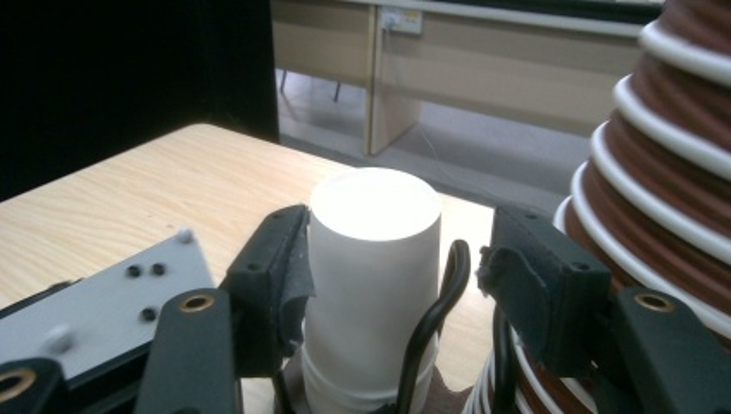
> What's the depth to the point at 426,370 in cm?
19.7
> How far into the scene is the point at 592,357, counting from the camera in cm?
7.1
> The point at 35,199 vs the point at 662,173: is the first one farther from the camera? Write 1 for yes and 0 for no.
1
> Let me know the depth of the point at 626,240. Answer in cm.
8.0
